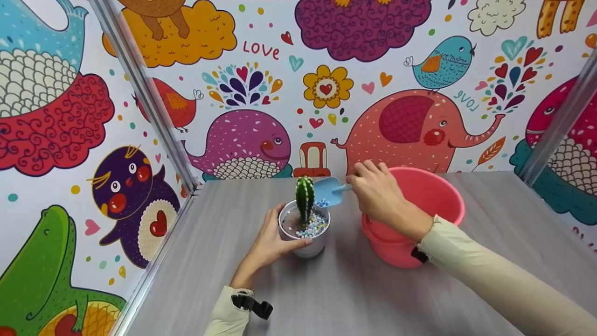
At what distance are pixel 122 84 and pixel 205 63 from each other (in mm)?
225

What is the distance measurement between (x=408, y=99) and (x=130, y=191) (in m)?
0.824

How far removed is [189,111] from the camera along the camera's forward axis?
0.769 metres

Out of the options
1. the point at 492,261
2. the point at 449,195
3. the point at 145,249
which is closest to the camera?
the point at 492,261

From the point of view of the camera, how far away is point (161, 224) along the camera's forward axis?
0.799 m

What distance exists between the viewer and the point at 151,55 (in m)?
0.669

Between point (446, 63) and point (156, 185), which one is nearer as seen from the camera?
point (446, 63)

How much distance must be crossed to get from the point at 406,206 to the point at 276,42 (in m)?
0.508

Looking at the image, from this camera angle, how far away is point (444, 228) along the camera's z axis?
395mm

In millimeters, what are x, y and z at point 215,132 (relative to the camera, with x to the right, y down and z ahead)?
(-280, -106, 814)

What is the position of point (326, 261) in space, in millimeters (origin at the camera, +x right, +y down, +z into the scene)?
(73, 256, 641)

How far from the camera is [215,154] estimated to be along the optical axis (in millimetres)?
869

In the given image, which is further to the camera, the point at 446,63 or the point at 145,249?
the point at 145,249

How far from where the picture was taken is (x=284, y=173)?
2.976 feet

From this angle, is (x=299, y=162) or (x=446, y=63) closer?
(x=446, y=63)

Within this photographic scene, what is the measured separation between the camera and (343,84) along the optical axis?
693mm

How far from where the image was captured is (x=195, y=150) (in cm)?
86.4

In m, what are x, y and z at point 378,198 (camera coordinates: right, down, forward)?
(0.149, 0.064, 0.456)

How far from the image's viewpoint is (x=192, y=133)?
2.695ft

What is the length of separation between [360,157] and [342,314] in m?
0.480

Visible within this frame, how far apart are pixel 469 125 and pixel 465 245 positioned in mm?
517

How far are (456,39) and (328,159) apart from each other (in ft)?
1.585

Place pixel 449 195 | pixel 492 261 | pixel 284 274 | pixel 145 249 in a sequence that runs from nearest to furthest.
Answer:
pixel 492 261 < pixel 449 195 < pixel 284 274 < pixel 145 249
